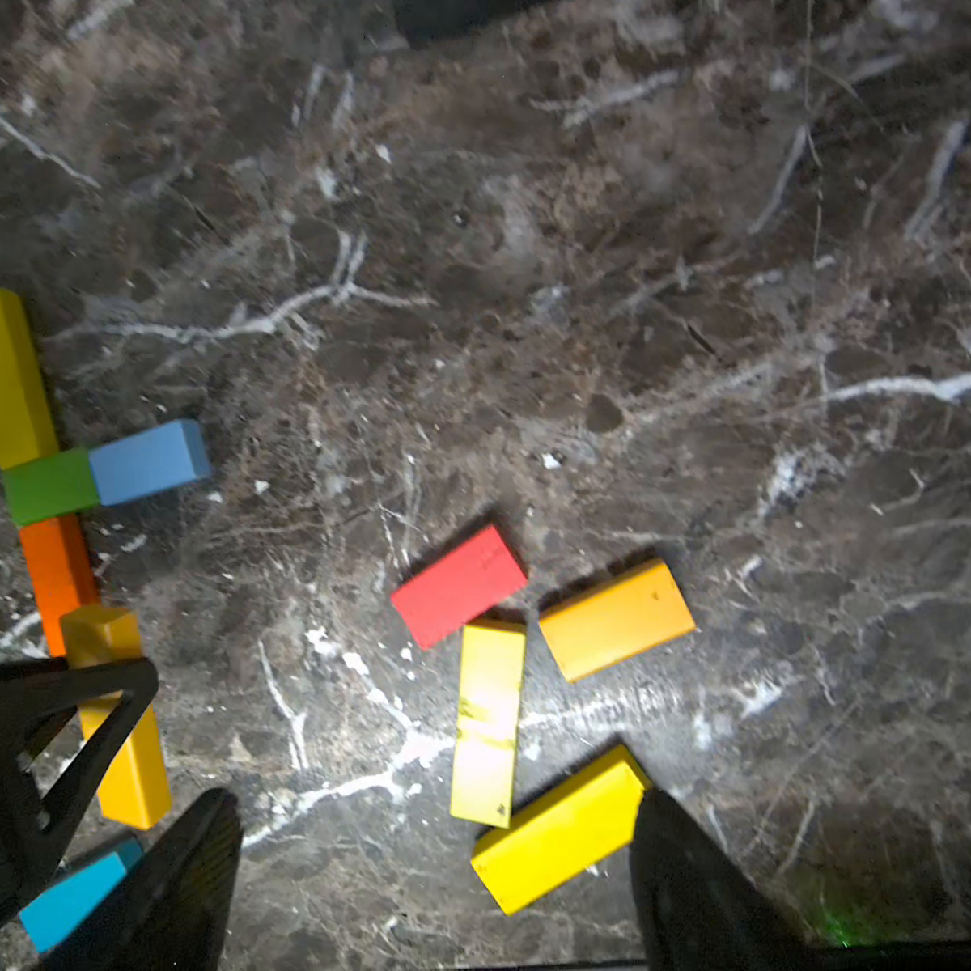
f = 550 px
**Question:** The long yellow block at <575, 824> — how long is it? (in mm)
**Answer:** 92

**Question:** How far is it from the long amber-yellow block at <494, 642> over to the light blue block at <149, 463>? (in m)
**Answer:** 0.195

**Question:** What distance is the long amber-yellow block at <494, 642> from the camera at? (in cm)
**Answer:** 25.3

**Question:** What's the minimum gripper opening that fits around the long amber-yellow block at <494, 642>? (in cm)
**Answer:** 2.8

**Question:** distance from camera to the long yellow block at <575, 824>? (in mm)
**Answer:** 251

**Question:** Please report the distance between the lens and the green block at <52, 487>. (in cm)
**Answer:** 29.8

